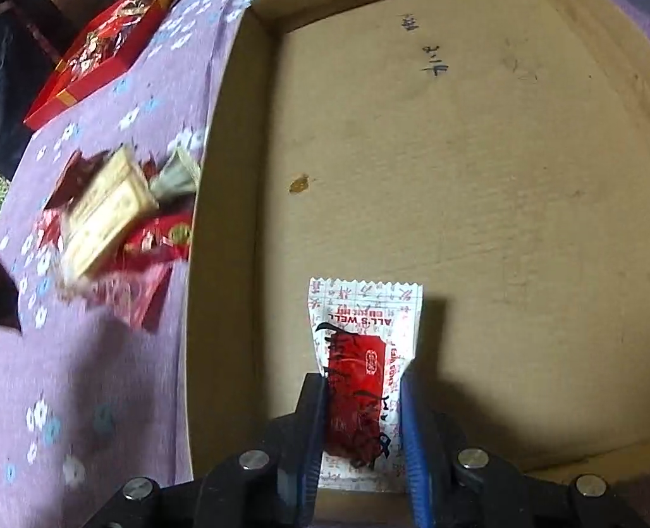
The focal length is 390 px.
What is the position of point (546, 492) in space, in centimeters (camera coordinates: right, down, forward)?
(4.5, 4.7, 6.0)

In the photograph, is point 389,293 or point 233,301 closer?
point 389,293

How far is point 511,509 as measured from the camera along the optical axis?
0.055 meters

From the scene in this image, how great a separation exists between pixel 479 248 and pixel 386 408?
69 mm

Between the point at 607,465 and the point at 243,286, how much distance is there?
0.530ft

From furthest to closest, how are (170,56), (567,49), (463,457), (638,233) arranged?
(170,56), (567,49), (638,233), (463,457)

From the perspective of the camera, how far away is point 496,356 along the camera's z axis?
0.400 feet

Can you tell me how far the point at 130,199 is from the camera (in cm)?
20.5

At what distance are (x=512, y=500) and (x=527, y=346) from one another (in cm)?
7.3

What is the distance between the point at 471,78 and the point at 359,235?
0.101 m

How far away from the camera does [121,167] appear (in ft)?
0.756

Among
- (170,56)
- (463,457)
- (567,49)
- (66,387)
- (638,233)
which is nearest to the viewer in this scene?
(463,457)

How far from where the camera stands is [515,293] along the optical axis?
12.7cm

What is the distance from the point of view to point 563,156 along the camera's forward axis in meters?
0.137

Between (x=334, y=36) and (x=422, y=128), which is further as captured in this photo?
(x=334, y=36)

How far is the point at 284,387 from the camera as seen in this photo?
15.2 centimetres

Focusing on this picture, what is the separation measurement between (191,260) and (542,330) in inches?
5.32

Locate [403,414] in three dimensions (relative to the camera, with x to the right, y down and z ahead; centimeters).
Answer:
(2.1, 4.2, 10.2)

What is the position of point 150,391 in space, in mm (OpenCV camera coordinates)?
(-95, 66, 185)

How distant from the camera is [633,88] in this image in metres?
0.123

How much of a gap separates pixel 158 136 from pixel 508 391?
0.290 meters

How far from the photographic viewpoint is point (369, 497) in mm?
109

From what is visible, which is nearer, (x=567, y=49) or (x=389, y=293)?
(x=389, y=293)
